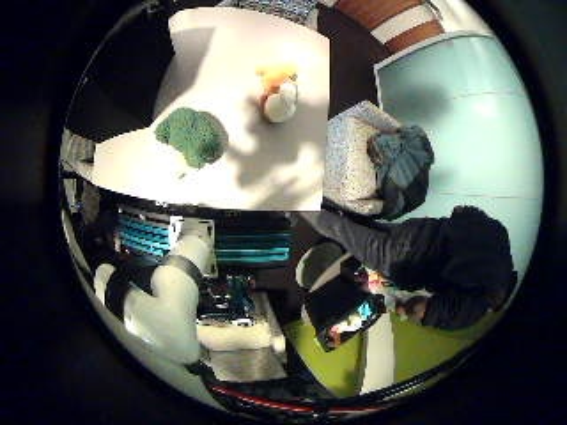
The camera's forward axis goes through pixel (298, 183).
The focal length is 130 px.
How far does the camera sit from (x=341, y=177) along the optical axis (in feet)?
3.193

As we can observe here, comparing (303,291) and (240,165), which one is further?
(303,291)

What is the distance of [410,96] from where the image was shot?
4.344ft

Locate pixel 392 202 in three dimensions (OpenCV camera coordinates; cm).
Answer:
(67.4, 15.7, 85.4)

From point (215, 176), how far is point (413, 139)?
1343mm

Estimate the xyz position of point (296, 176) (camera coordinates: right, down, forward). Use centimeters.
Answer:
(-1.1, -1.5, 37.9)

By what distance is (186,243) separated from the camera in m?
0.233

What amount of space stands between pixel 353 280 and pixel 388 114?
2229 millimetres

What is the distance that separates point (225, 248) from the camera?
1.083ft

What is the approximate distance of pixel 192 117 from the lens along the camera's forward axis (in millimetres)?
191

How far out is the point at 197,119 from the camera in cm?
20.1

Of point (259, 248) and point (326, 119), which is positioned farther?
point (326, 119)

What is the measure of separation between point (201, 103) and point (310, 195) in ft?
1.315

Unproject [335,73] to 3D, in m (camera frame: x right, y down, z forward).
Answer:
(0.469, -1.447, 1.439)

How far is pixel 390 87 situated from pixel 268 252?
104.21 inches

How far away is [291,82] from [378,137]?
0.891 meters

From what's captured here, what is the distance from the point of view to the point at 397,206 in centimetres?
87.1

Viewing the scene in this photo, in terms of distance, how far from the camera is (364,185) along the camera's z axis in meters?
0.963

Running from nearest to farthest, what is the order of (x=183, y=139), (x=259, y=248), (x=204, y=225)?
(x=183, y=139), (x=204, y=225), (x=259, y=248)

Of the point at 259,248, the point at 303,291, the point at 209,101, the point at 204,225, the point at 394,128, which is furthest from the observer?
the point at 303,291

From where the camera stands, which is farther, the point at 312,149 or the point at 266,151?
the point at 312,149

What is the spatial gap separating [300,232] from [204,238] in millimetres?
1052

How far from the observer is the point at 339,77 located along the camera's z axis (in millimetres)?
1465
